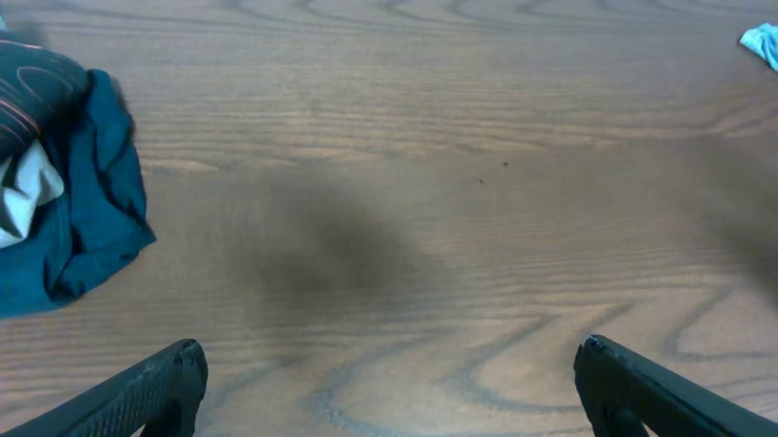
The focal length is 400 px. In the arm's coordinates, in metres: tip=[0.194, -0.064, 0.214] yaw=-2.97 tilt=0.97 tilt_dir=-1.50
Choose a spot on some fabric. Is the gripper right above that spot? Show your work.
Fabric: at (90, 232)
Spot straight below the gripper: (345, 412)
Gap right in the image ≈ -0.205 m
Gap up in the image ≈ 0.121 m
Image right, in the arm's axes = (cos(yaw), sin(yaw)) = (cos(-2.97), sin(-2.97)) = (-0.985, -0.171)
Image up, in the arm's axes = (-sin(yaw), cos(yaw)) = (0.171, -0.985)
Move = gap right · image right + gap up · image up = -0.205 · (-0.985, -0.171) + 0.121 · (0.171, -0.985) = (0.223, -0.084) m
Target = tip + move = (0.194, -0.064) + (0.223, -0.084) = (0.417, -0.148) m
Distance to move = √(0.223² + (-0.084)²) = 0.238 m
Lined up (within 0.02 m)? 0.238 ≥ 0.02, so no
